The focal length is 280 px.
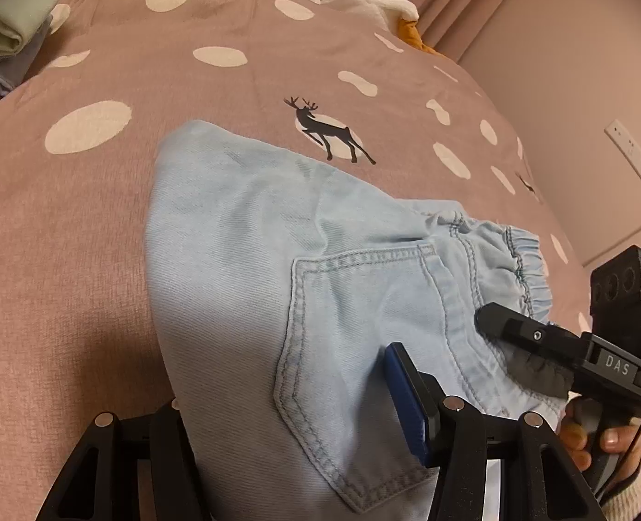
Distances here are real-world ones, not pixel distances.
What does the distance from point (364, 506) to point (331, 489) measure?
0.016 meters

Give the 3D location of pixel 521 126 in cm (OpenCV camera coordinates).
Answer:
(89.8, -62.1, 95.2)

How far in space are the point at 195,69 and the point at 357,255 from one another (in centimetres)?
25.4

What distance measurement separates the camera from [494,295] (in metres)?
0.153

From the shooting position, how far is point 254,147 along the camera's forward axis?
12.2cm

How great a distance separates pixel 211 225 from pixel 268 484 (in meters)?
0.088

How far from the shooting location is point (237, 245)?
0.321 feet

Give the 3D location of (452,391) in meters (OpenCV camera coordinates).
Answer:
(0.064, 0.063, 0.118)

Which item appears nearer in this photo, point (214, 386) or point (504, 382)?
point (214, 386)

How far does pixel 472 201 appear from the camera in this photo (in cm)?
30.0

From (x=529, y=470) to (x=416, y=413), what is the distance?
0.130 feet

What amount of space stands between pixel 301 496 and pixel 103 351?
87 mm

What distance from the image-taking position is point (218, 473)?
61 mm

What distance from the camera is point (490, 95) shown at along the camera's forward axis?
106.7 centimetres

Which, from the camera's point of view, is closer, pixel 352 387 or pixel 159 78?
pixel 352 387

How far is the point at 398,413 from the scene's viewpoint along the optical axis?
0.085m

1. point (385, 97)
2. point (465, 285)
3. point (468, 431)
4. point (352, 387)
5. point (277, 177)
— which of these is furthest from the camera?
point (385, 97)

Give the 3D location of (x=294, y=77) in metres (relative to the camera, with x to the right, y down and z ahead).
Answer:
(-0.031, -0.218, 0.289)

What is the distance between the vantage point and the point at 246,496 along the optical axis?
6.0 cm

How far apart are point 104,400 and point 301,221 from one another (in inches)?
4.17

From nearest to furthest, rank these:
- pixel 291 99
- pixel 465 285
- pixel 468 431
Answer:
pixel 468 431, pixel 465 285, pixel 291 99

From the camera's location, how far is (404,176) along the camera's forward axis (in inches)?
9.98

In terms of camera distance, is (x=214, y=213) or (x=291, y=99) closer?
(x=214, y=213)
